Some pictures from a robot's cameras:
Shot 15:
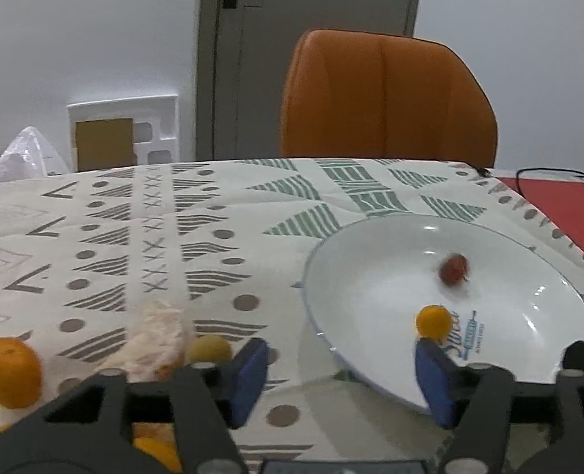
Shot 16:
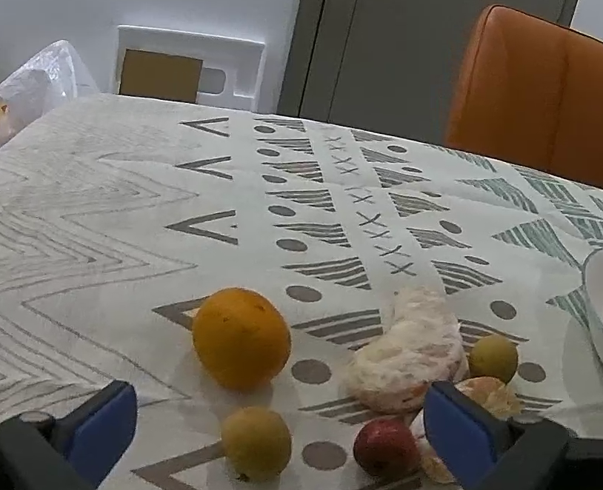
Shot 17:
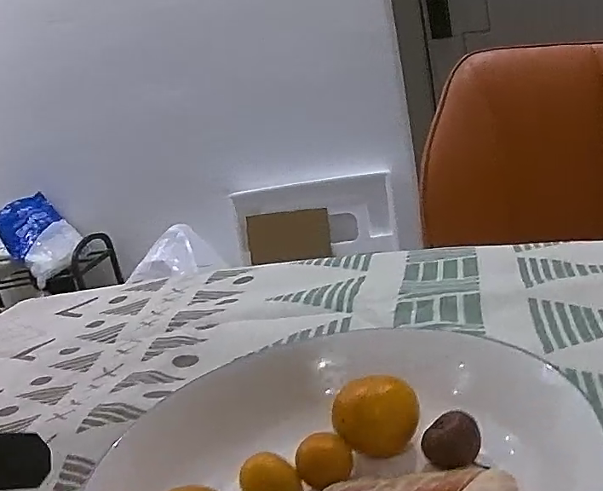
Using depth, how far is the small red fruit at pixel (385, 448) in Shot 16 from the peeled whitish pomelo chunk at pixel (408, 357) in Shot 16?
approx. 57mm

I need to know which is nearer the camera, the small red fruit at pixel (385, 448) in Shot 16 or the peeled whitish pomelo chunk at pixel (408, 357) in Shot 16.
the small red fruit

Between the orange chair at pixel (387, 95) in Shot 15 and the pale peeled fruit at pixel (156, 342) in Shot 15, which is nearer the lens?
the pale peeled fruit

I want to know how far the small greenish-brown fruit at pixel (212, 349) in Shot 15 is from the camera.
approx. 234mm

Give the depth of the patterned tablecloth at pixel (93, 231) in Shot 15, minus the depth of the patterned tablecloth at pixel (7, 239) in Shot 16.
89mm

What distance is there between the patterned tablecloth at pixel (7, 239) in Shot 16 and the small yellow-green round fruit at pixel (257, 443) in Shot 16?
approx. 186mm

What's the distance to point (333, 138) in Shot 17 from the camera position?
approx. 1746mm

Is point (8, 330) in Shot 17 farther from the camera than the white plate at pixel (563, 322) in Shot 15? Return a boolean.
true

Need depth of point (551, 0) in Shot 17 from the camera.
approx. 1458mm

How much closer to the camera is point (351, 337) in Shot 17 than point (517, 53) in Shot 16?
421mm

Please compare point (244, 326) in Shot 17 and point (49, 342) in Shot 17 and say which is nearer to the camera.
point (244, 326) in Shot 17

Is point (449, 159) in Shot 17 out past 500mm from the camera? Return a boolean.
true

